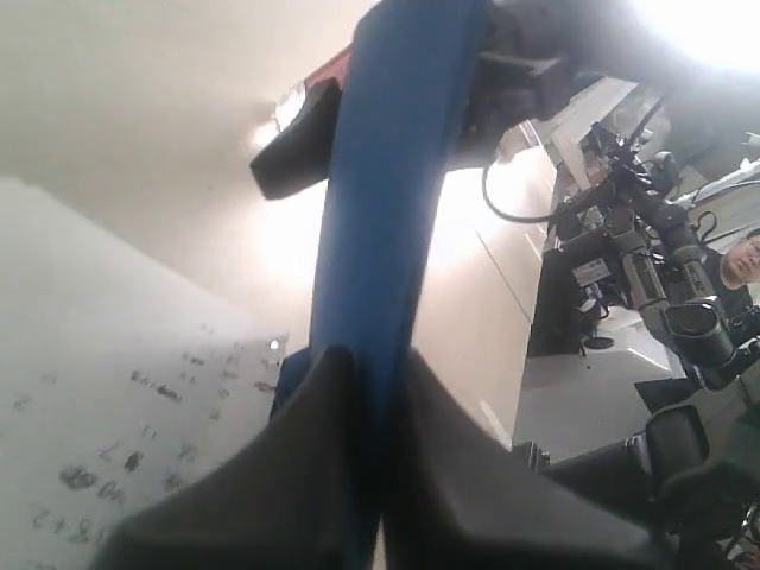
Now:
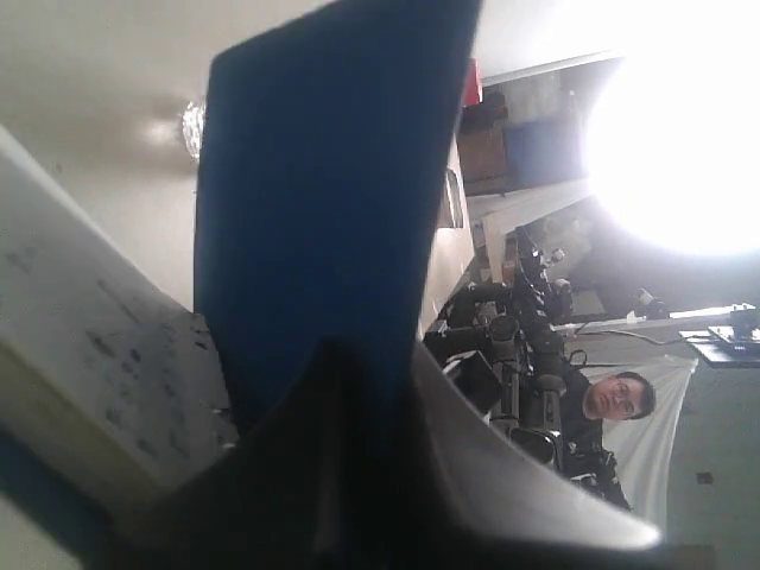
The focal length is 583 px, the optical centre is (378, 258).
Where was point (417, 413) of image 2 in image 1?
on the gripper
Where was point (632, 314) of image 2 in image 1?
[745, 161]
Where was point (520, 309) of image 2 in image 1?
[629, 197]
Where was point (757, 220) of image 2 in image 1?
out of view
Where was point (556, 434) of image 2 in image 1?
[712, 298]
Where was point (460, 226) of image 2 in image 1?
[536, 144]
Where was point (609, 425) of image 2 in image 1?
[755, 289]
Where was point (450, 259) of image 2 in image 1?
[536, 180]
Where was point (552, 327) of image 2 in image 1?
[669, 201]
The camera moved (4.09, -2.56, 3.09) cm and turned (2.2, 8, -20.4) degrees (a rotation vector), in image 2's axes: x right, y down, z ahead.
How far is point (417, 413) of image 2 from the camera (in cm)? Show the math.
In image 1: it moves with the camera, so can't triangulate
Depth by eye ≈ 8.8 cm
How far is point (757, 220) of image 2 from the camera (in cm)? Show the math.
In image 1: out of view, so can't triangulate
Depth by eye ≈ 268.1 cm
